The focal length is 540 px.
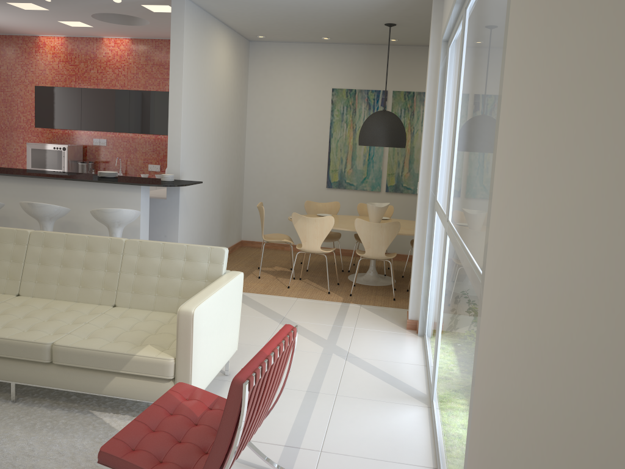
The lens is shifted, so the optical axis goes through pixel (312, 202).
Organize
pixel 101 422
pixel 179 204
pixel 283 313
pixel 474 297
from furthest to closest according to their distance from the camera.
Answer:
pixel 179 204 > pixel 283 313 > pixel 101 422 > pixel 474 297

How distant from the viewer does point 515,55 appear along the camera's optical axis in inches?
52.1

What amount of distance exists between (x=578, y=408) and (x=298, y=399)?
123 inches

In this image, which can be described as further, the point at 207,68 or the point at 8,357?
the point at 207,68

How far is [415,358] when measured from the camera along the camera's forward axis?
4437 mm

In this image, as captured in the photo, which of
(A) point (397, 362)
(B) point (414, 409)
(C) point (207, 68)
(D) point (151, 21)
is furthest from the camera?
(D) point (151, 21)

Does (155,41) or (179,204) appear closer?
(179,204)

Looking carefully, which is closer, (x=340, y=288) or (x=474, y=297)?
(x=474, y=297)

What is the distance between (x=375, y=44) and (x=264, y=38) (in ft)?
5.41

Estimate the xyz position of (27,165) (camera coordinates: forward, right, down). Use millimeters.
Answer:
(8589, -4526, -594)

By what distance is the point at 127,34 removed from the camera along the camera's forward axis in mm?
8319

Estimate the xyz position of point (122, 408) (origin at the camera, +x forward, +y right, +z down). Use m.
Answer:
(3.37, -1.18, 1.28)

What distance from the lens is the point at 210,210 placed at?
7.09 metres

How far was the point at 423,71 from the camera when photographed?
7.89 metres

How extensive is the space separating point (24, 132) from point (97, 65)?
1.76 metres

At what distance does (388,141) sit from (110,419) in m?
4.39

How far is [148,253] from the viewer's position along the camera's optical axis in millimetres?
3975

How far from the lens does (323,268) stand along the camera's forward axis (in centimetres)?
745

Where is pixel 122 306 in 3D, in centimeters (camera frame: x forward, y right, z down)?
(393, -138, 75)

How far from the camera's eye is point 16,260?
4.12 metres

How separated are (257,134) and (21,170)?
134 inches

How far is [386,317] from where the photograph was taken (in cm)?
545

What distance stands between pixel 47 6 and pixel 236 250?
414 cm
